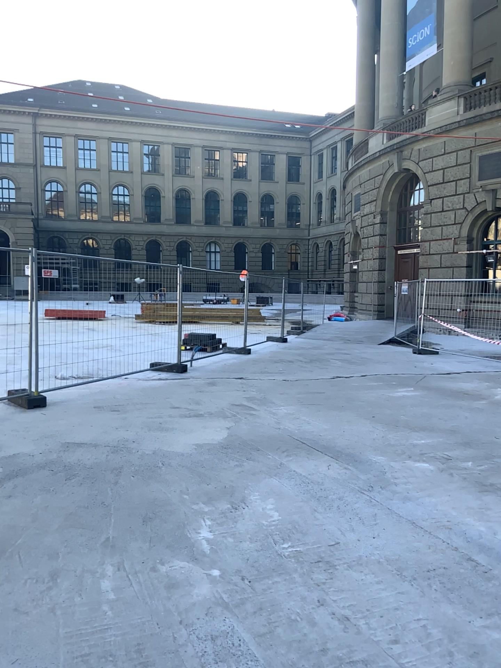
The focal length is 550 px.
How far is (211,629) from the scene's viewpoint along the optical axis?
100 inches

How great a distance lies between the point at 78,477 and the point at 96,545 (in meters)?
1.15

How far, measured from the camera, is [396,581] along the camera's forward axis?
9.85ft

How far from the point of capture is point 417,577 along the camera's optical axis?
306cm

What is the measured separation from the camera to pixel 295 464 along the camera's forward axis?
4.89m

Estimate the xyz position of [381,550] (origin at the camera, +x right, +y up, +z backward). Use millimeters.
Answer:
(795, -1352, -3352)

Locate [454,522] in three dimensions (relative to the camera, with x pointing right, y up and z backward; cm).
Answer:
(140, -133, -379)

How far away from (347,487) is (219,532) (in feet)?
4.17

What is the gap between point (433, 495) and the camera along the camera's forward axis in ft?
13.9

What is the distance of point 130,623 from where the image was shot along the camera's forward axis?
2.57m

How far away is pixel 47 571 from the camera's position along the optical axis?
9.84 ft

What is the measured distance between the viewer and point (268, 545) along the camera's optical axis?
338 centimetres

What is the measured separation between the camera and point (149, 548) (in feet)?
10.8

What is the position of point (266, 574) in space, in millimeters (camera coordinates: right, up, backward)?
(92, -1358, -3047)
